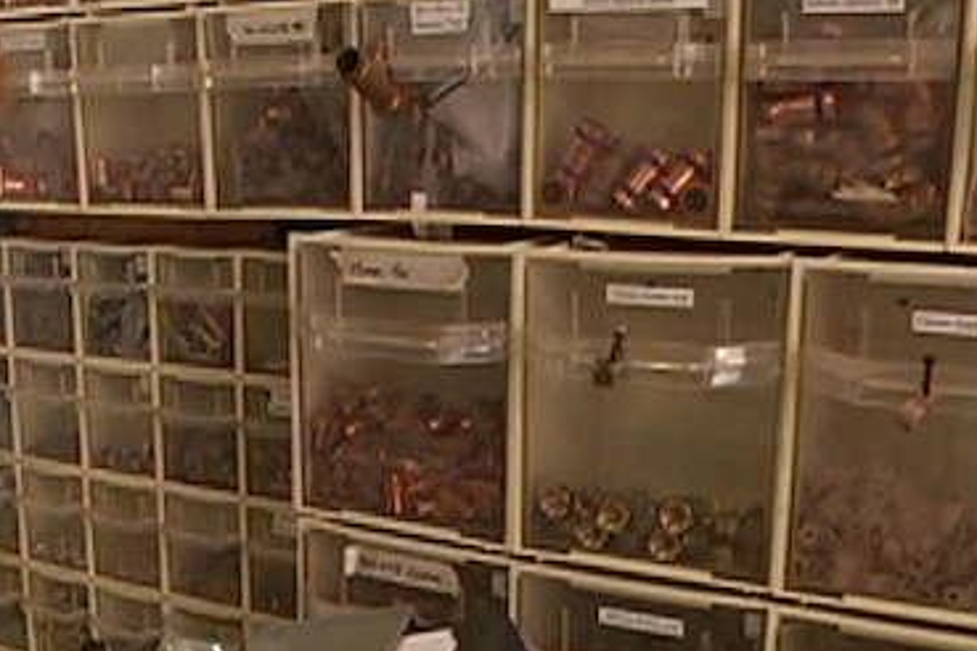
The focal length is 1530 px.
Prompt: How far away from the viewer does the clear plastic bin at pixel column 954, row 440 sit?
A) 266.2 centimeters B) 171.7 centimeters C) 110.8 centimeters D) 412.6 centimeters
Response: C)

